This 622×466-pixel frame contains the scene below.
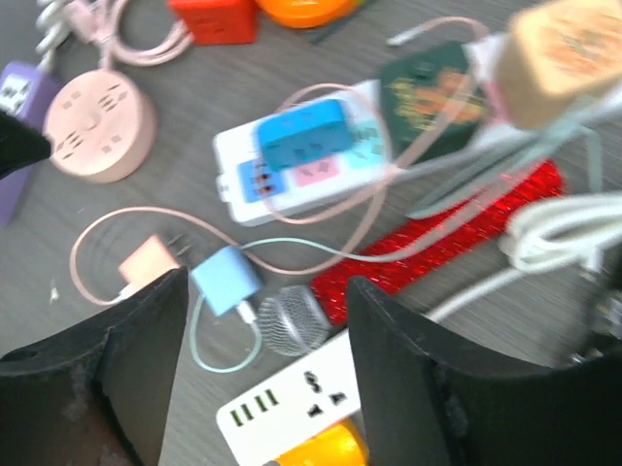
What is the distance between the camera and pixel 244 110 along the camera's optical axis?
0.373 meters

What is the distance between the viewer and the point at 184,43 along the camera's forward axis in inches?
15.02

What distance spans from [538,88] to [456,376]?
0.243m

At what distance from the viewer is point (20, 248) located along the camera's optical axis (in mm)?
390

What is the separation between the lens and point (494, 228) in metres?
0.299

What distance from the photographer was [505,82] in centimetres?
28.8

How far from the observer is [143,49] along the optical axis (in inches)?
15.76

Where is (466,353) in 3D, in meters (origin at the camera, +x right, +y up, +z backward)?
(0.029, -0.023, -0.081)

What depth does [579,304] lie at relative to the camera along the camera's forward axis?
1.018 feet

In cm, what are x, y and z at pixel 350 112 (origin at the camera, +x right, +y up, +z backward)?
(2.9, 9.3, -32.6)

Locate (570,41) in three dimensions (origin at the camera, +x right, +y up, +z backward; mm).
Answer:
(145, 108, -249)

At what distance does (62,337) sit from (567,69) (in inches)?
10.96

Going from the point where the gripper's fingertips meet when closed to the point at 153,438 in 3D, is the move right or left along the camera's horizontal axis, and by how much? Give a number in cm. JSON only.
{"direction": "left", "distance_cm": 2.4}

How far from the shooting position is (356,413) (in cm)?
30.8

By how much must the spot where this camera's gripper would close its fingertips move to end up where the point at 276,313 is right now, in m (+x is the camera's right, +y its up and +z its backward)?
(-0.008, -0.039, -0.144)

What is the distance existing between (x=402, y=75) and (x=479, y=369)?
0.749 feet

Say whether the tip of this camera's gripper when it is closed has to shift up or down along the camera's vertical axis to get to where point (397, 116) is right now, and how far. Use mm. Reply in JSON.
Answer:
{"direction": "up", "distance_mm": 88}

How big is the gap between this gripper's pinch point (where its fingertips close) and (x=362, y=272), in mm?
162

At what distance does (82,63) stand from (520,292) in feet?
1.484

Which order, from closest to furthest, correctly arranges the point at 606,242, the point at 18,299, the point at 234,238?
the point at 606,242 → the point at 234,238 → the point at 18,299

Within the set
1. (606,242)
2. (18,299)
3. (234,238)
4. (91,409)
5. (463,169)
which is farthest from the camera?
(18,299)

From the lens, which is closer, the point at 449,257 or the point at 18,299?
the point at 449,257

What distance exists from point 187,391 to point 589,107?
35.4 cm

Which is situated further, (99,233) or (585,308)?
(99,233)

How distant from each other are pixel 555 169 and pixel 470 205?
57 millimetres

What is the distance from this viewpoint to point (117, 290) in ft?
1.204
